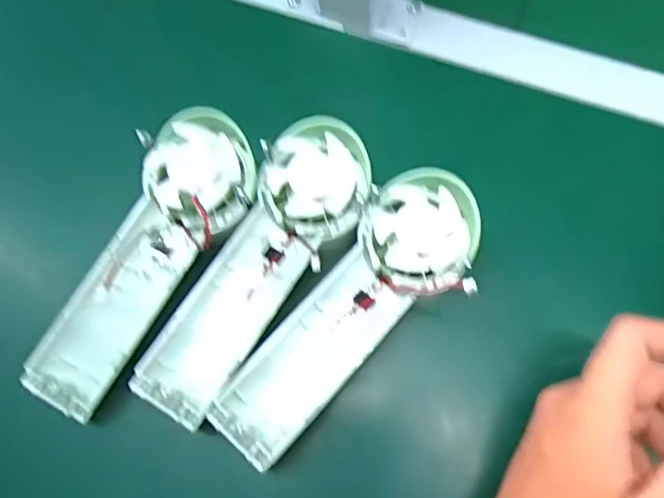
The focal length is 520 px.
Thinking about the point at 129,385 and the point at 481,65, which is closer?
the point at 129,385

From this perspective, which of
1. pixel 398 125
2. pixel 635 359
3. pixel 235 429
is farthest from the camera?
pixel 398 125

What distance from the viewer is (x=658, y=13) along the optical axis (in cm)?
38.8

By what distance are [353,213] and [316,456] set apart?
0.449ft

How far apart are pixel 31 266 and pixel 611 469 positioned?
0.561 m

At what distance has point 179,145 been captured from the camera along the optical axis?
0.290 m

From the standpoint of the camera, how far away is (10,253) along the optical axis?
51.7cm

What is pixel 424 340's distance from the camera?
31.3 centimetres

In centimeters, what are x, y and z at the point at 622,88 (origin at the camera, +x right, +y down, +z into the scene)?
(20.7, -11.5, 35.6)

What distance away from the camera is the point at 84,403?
0.924 feet

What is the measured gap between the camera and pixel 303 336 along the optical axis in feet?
0.908

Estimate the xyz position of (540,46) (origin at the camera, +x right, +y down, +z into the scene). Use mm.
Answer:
(151, -147, 367)

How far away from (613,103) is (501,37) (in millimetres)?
93

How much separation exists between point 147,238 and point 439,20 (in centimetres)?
25.5

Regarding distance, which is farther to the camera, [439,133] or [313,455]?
[439,133]

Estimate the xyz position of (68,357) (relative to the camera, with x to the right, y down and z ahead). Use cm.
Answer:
(-14.3, 5.9, 29.1)

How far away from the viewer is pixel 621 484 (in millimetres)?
195

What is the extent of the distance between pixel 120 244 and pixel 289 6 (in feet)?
0.705

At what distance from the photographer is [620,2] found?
15.66 inches

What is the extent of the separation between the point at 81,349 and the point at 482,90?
293 millimetres

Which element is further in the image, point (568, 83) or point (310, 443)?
point (568, 83)

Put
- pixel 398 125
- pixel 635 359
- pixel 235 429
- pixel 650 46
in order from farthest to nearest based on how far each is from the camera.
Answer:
1. pixel 650 46
2. pixel 398 125
3. pixel 235 429
4. pixel 635 359

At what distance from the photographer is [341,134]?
11.38 inches
